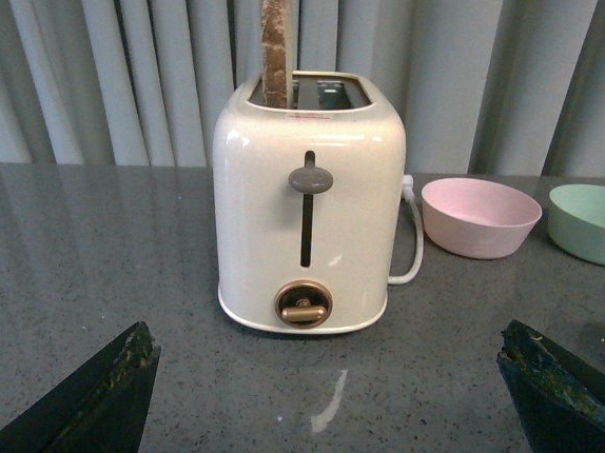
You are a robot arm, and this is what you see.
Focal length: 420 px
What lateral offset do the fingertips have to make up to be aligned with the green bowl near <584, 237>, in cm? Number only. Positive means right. +28.8
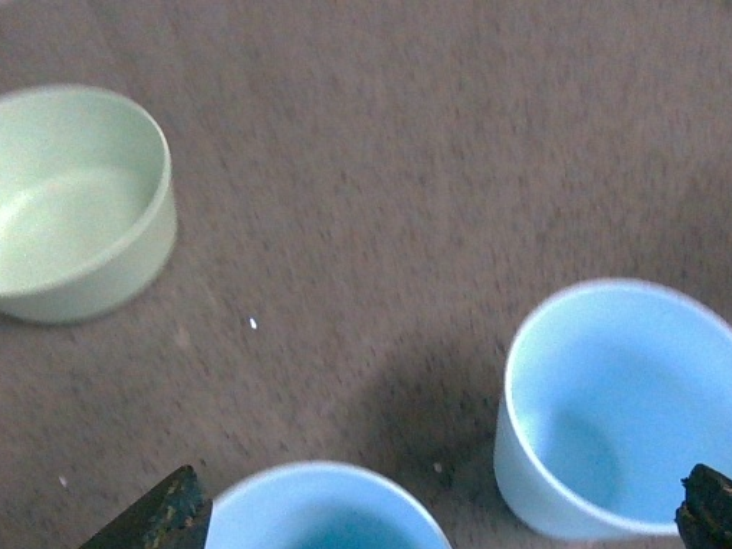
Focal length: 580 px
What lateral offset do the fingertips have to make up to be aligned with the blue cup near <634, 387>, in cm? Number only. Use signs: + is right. +8.7
